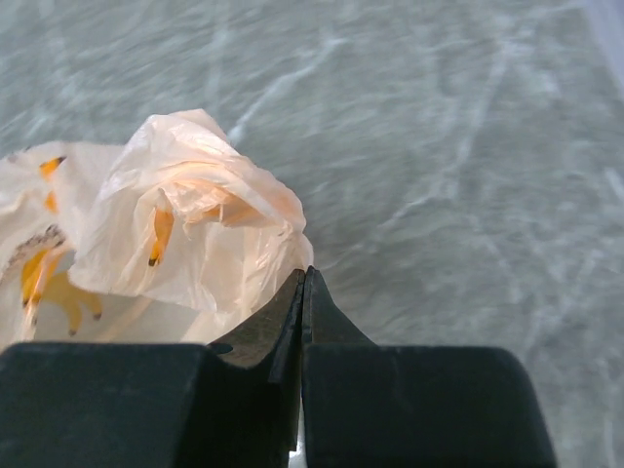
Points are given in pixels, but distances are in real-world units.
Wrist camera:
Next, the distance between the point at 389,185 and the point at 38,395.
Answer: Approximately 34.2 cm.
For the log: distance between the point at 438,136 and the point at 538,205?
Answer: Approximately 10.9 cm.
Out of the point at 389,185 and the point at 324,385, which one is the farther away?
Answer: The point at 389,185.
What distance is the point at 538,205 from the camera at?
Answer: Approximately 34.1 cm.
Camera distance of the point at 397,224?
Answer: Approximately 34.8 cm.
